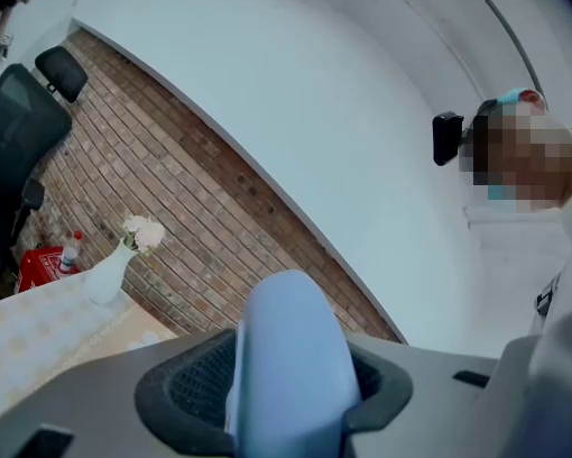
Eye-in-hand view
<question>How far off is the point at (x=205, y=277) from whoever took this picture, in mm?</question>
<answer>688 mm</answer>
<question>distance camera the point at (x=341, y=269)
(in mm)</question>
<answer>924 mm</answer>
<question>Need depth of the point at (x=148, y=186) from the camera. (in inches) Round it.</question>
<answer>25 in</answer>
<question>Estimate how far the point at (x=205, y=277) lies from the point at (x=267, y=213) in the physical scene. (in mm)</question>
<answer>410 mm</answer>
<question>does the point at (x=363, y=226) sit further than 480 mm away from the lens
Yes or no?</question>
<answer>Yes</answer>
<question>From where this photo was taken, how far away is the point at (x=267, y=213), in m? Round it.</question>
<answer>0.80 m</answer>
